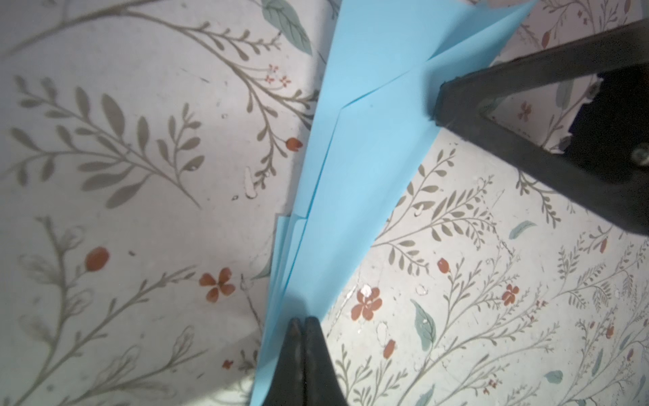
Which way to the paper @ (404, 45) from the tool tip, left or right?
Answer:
right
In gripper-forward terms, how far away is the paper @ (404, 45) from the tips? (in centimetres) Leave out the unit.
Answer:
5.0
